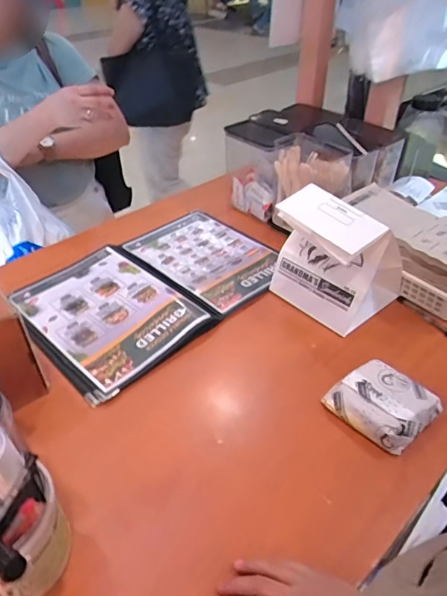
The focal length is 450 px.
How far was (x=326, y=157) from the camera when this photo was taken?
0.873m

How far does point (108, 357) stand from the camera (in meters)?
0.690

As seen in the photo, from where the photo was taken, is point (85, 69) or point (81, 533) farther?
point (85, 69)

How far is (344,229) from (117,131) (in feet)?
2.471

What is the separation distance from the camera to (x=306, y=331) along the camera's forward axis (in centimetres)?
74.3

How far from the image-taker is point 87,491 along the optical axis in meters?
0.536

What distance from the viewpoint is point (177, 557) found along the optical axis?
1.572 feet

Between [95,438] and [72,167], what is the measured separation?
85.1cm

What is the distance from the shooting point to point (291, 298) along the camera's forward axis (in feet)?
2.607

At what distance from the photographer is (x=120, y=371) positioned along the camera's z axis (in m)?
0.674

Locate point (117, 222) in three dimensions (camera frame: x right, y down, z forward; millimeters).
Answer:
(-250, -180, 1072)

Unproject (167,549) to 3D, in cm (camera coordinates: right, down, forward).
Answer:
(-6.0, 26.9, 48.5)

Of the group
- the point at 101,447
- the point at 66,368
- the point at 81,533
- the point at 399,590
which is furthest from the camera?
the point at 66,368

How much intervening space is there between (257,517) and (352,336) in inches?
13.19

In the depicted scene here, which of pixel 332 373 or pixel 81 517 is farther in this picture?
pixel 332 373

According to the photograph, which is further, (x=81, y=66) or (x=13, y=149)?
(x=81, y=66)

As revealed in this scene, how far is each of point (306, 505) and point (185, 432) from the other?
0.174 meters

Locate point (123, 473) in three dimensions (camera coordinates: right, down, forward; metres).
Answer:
(-0.121, 0.213, 0.548)

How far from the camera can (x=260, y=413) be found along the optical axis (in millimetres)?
624

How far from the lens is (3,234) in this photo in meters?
1.029

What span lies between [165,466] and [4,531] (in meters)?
0.193

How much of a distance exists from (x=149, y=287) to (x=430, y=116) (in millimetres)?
845

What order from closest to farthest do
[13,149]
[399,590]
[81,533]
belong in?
1. [399,590]
2. [81,533]
3. [13,149]
